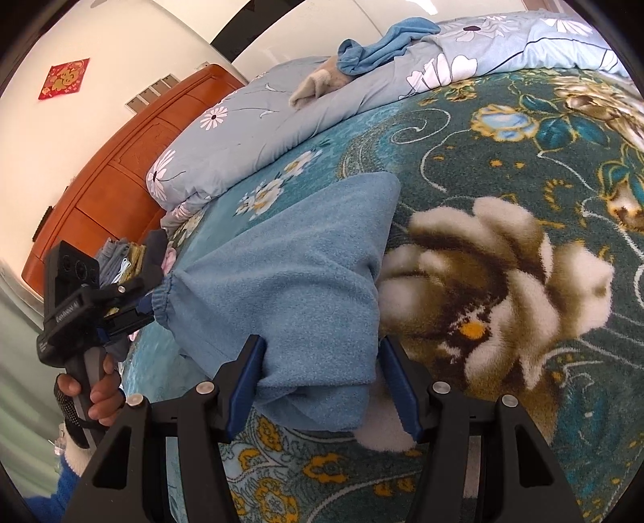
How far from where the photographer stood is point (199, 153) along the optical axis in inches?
30.22

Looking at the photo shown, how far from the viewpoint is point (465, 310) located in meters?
0.108

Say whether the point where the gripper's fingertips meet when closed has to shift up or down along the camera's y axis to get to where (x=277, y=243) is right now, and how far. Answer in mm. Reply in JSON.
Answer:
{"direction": "up", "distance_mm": 56}

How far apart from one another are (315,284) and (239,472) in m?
0.151

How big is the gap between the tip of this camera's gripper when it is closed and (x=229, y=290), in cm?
6.3

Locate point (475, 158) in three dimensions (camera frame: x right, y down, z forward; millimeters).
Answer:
(125, -95, 154)

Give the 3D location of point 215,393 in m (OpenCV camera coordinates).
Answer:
(-0.036, 0.039, 0.071)

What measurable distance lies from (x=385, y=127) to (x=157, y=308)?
33.7cm

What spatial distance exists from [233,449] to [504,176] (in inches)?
11.08

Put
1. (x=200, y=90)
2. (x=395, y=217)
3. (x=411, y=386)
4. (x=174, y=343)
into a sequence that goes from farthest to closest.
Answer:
(x=200, y=90) → (x=174, y=343) → (x=395, y=217) → (x=411, y=386)

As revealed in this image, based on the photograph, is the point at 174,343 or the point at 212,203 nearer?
the point at 174,343

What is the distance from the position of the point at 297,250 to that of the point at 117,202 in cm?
116.3

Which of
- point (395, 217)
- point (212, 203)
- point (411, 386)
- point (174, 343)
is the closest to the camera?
point (411, 386)

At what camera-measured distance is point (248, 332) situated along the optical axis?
4.99 inches

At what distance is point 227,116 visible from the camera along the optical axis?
87.0cm

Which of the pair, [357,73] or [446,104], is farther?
[357,73]

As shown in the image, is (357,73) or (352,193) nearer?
(352,193)

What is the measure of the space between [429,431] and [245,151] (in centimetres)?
66.1

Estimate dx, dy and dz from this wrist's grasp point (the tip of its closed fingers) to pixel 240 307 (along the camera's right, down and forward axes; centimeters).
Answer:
(-4.6, -1.9, 0.3)

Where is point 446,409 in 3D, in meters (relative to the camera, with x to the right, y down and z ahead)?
(0.039, 0.042, 0.061)

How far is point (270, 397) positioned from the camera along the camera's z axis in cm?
10.0

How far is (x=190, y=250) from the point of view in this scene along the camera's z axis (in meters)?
0.558

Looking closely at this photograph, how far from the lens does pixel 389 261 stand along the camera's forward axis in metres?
0.157

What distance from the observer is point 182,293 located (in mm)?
171

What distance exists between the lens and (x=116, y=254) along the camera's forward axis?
19.08 inches

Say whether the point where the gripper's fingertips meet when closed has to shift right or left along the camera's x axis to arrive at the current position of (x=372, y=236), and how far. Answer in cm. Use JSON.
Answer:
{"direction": "right", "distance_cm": 2.7}

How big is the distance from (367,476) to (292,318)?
88 mm
